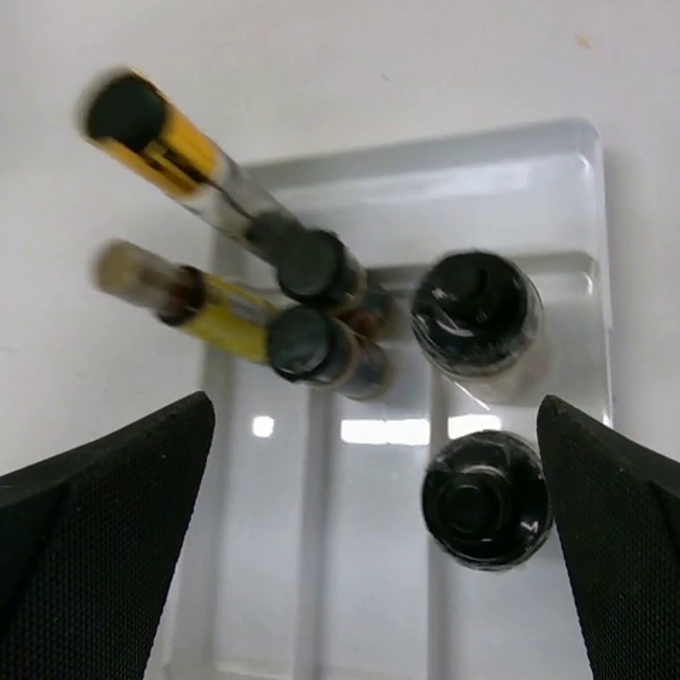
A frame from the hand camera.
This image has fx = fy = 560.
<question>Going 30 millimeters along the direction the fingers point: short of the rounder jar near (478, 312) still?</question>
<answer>Yes.</answer>
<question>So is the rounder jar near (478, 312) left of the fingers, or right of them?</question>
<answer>Right.</answer>
